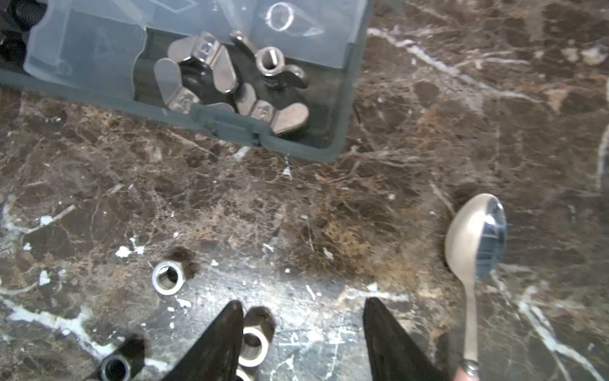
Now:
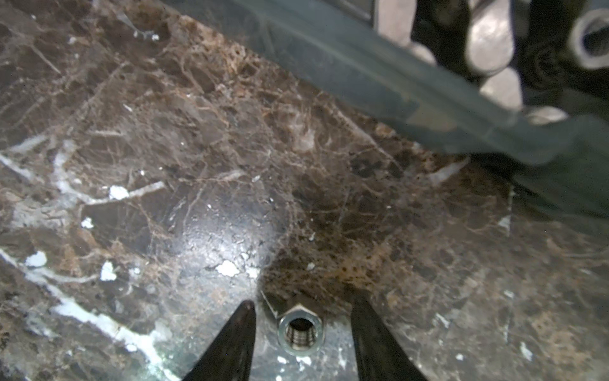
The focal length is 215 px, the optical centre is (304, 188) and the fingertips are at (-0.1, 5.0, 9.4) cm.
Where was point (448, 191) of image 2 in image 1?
[247, 162]
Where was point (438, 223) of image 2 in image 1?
[247, 183]
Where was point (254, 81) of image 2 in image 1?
[120, 128]
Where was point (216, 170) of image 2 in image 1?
[105, 188]
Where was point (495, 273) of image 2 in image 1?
[291, 205]
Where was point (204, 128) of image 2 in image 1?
[94, 164]
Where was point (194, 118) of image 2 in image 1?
[88, 160]
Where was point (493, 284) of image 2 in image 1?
[292, 213]
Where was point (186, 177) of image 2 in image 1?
[87, 197]
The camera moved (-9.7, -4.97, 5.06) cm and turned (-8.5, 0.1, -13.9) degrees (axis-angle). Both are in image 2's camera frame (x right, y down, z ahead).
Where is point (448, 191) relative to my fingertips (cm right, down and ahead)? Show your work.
Same point in image 1: (247, 162)
Lens distortion: small
Without the rotation = (247, 162) rotated by (8.5, -0.1, 13.9) degrees = (257, 115)
Shift in x = 257 - 448 = -191 px
Pixels from centre = 257 - 304 = -47 px
Depth = (focal length * move right - pixels from centre * move ahead) / shift = (215 * (-9.7) - (-47) * 5.06) / (-191) = (-2085.5 - (-237.82)) / (-191) = -1847.68 / (-191) = 9.7 cm
Right of the camera = (x - centre x) * depth / focal length = (448 - 304) * 9.7 / 215 = 6.5 cm
Down from the camera = (y - centre y) * depth / focal length = (191 - 188) * 9.7 / 215 = 0.1 cm
From the fingertips = (right, down, depth) - fingertips = (6.5, 0.1, 9.7) - (-0.1, 5.0, 9.4) = (6.6, -4.9, 0.3) cm
Would closing now pinch that exact spot? no
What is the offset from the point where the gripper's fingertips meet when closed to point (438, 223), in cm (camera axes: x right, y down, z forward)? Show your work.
Same point in image 1: (247, 183)
Lens distortion: small
Without the rotation = (247, 183) rotated by (8.5, -0.1, 13.9) degrees = (252, 137)
Shift in x = 252 - 438 = -186 px
Pixels from centre = 252 - 304 = -52 px
Depth = (focal length * move right - pixels from centre * move ahead) / shift = (215 * (-9.7) - (-52) * 5.06) / (-186) = (-2085.5 - (-263.12)) / (-186) = -1822.38 / (-186) = 9.8 cm
Right of the camera = (x - centre x) * depth / focal length = (438 - 304) * 9.8 / 215 = 6.1 cm
Down from the camera = (y - centre y) * depth / focal length = (223 - 188) * 9.8 / 215 = 1.6 cm
From the fingertips = (right, down, depth) - fingertips = (6.1, 1.6, 9.8) - (-0.1, 5.0, 9.4) = (6.2, -3.4, 0.4) cm
Would closing now pinch that exact spot? no
